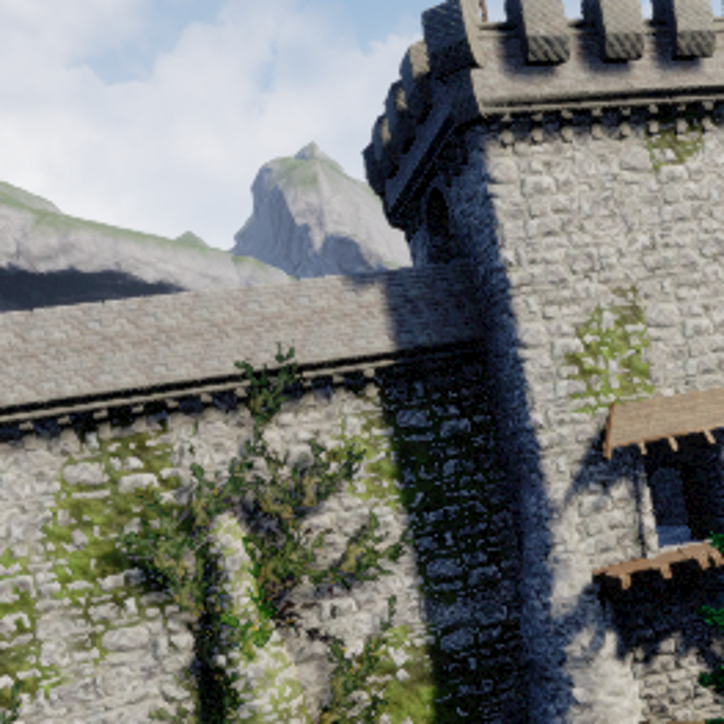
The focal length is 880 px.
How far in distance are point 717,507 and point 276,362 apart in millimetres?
15114

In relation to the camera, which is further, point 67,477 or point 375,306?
point 375,306

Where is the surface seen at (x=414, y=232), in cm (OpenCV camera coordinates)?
(220, -477, 3564)

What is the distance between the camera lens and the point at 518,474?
1105 inches

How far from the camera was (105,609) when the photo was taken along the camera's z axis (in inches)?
1049

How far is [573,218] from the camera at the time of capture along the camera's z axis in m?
28.0

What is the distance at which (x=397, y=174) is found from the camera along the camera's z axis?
35277 millimetres

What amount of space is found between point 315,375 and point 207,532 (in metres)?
5.85

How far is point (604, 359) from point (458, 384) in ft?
16.3

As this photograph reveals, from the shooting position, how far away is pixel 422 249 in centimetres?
3520

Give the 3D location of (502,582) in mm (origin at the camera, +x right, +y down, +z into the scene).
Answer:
(4721, 7397, 28697)

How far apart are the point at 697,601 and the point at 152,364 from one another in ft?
61.2

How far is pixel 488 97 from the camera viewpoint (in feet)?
90.4

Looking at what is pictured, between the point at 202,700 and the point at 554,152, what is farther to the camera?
the point at 554,152

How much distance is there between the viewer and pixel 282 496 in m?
27.7

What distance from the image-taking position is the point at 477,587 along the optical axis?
2852 cm

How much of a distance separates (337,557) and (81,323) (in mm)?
10037

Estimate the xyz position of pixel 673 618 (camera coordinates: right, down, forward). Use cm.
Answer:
(1013, 825, 2674)

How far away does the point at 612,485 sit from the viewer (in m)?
26.8

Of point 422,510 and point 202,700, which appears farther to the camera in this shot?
point 422,510

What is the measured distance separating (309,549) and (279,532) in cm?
111
